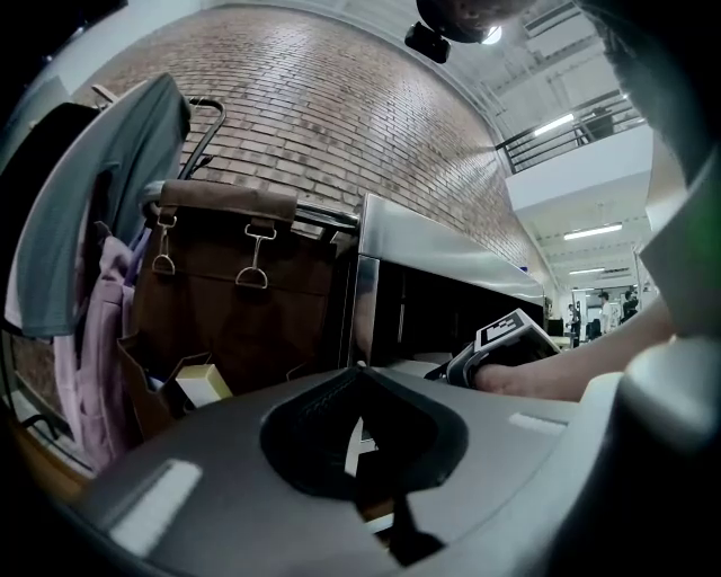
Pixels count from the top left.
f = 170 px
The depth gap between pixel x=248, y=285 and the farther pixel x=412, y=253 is 5.3 cm.
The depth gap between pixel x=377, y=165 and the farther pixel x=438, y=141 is 33.4 cm.
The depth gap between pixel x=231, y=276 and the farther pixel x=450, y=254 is 7.9 cm.
